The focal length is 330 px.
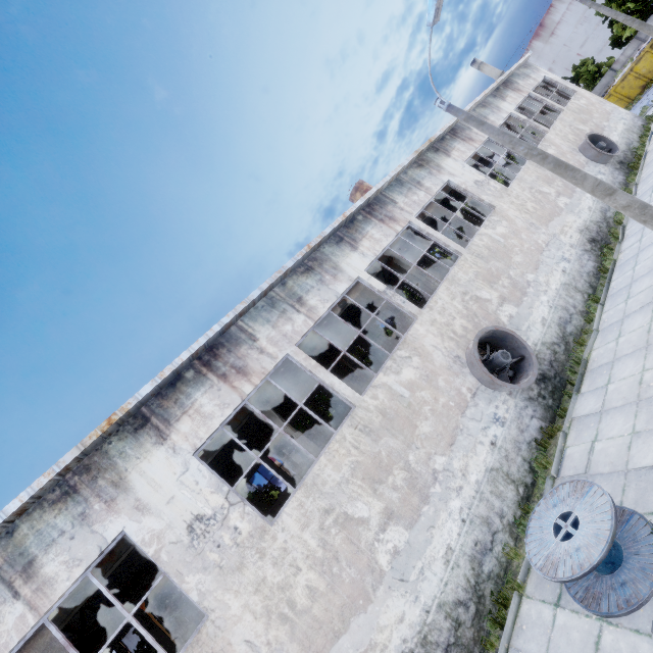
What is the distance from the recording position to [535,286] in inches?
525

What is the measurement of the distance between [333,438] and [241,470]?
51.0 feet

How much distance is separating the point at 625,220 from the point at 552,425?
12261 millimetres

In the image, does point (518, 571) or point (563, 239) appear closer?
point (518, 571)

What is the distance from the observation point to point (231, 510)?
782 cm

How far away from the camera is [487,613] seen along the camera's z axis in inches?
302

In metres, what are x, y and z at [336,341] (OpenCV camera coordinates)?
(0.93, 1.43, 31.45)

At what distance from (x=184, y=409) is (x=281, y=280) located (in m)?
5.08

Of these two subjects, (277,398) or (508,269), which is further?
(277,398)

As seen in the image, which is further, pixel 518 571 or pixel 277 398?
pixel 277 398

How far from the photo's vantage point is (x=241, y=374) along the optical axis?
948cm

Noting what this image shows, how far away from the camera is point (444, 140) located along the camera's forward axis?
58.0 ft

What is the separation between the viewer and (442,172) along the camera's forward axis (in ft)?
53.0

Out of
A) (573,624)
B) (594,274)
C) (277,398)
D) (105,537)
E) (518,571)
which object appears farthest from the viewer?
(277,398)

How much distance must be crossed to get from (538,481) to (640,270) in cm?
877

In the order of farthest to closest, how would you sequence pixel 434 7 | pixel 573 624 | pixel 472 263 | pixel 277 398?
pixel 277 398, pixel 472 263, pixel 434 7, pixel 573 624

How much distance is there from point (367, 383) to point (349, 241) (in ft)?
63.3

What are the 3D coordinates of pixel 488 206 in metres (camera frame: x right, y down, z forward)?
(7.78, -5.77, 15.70)

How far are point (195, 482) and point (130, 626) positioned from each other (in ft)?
66.5

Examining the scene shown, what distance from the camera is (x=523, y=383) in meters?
10.2

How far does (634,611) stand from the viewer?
5328 mm

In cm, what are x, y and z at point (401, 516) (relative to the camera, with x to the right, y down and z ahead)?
(192, 488, 838)

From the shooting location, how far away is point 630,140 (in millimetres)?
21609
